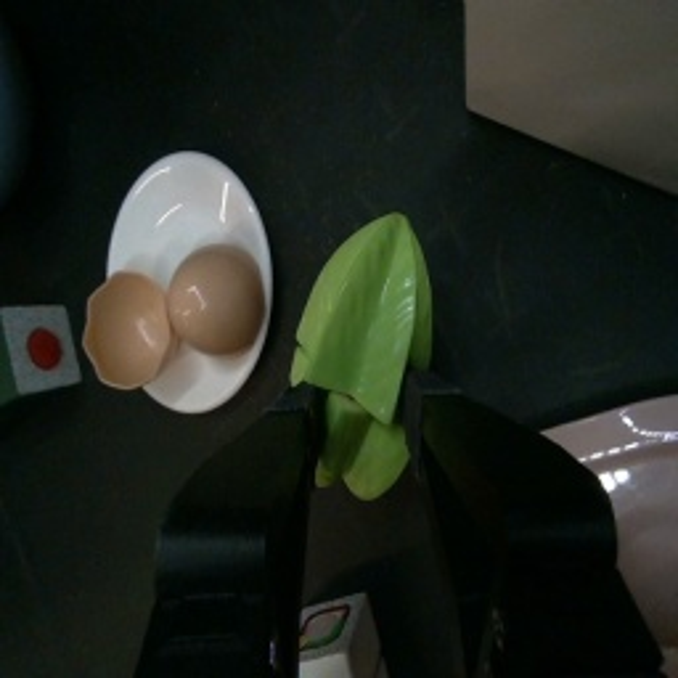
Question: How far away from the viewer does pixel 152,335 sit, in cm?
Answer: 21.2cm

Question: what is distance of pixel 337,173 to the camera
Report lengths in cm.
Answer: 21.4cm

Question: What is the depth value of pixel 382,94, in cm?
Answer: 20.7cm

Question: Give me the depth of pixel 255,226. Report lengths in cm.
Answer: 21.4cm

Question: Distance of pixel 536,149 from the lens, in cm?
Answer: 18.9cm

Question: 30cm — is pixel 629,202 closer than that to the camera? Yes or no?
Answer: yes

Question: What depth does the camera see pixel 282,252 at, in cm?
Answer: 22.3cm

